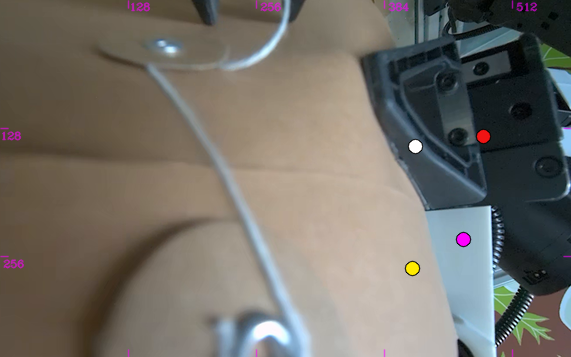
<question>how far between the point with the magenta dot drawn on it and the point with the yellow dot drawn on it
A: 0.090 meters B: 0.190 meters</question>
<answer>A</answer>
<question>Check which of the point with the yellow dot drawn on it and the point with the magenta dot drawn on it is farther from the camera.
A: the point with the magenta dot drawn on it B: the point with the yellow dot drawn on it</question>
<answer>A</answer>
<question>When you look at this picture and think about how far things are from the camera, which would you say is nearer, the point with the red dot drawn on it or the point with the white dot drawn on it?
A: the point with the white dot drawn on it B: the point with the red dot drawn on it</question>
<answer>A</answer>
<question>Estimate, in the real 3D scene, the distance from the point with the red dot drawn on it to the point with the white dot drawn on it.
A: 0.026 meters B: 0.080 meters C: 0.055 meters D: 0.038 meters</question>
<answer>C</answer>
